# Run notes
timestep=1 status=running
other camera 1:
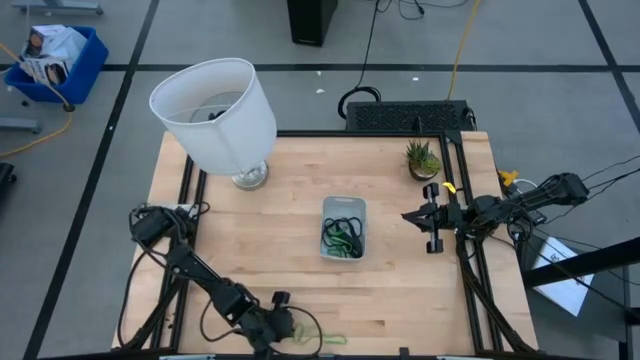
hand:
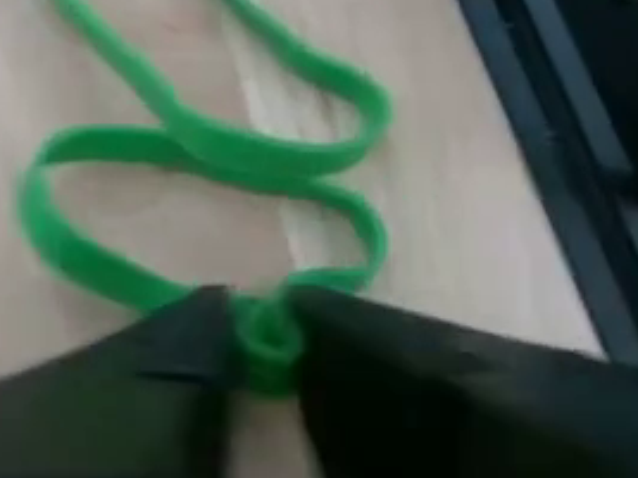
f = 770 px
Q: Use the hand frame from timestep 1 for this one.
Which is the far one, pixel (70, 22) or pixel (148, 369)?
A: Pixel (70, 22)
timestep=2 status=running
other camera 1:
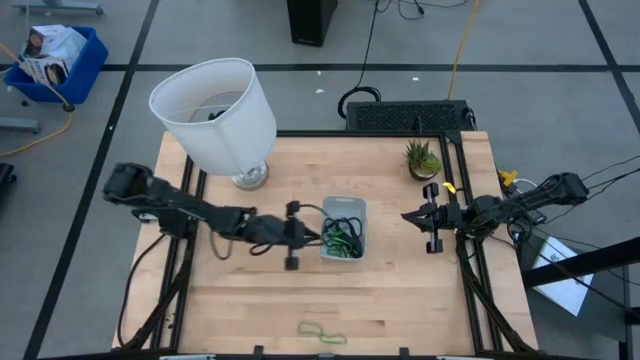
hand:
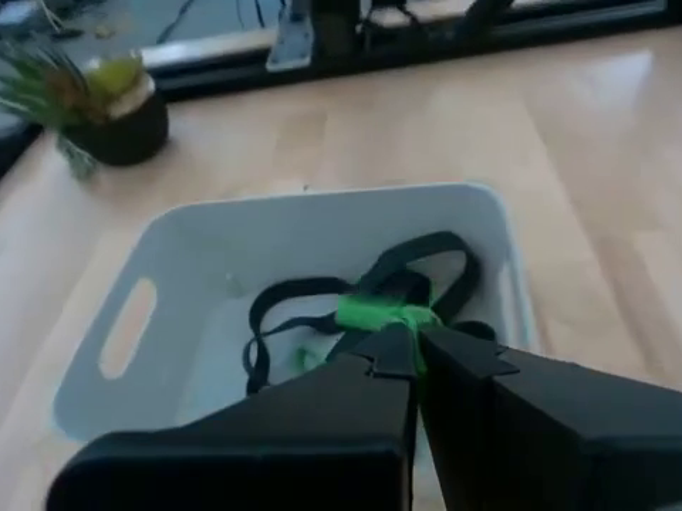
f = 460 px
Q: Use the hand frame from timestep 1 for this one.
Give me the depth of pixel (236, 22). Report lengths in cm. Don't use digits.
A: Twelve centimetres
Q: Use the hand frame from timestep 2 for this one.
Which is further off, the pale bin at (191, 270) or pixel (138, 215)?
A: Pixel (138, 215)
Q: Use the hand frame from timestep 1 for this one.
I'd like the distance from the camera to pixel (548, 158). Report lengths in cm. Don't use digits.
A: Thirteen centimetres
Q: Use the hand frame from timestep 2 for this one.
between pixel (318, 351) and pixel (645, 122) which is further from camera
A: Pixel (645, 122)
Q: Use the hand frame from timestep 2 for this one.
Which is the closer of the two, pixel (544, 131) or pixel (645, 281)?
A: Pixel (645, 281)
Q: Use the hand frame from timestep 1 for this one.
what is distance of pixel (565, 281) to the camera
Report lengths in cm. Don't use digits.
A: Twelve centimetres
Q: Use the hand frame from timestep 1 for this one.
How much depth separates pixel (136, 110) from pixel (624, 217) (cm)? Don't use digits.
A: Two centimetres
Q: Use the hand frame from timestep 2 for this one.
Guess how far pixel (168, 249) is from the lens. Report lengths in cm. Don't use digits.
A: Twenty-seven centimetres
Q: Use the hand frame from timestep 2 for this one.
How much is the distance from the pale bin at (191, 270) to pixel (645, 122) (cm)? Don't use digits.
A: Thirty-seven centimetres
